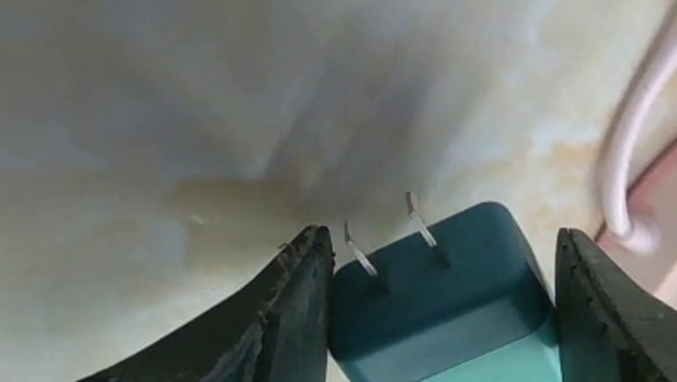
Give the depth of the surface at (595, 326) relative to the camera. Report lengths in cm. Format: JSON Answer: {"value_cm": 10.2}
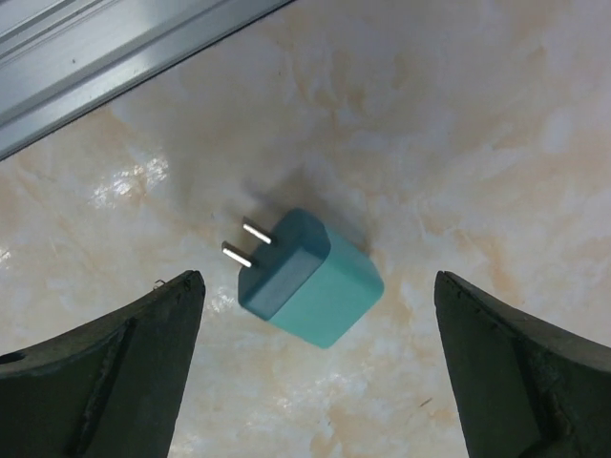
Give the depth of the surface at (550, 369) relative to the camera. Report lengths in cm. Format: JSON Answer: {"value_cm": 7.5}
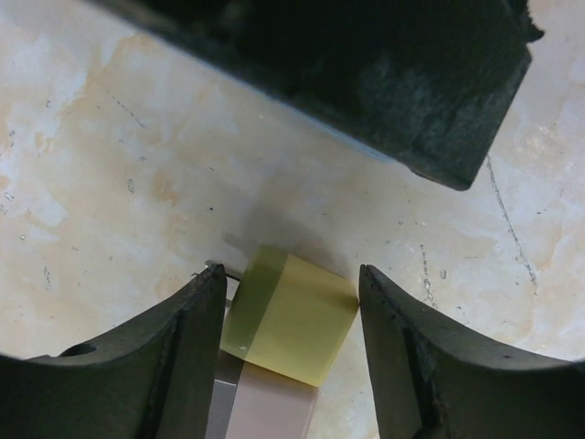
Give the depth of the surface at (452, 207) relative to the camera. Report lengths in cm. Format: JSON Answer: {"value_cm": 15.8}
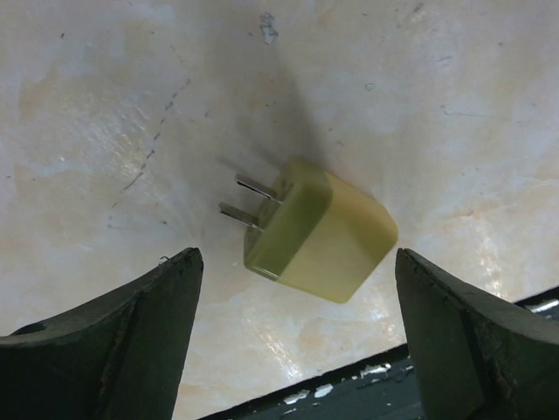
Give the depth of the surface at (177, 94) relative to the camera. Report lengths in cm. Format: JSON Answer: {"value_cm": 13.0}
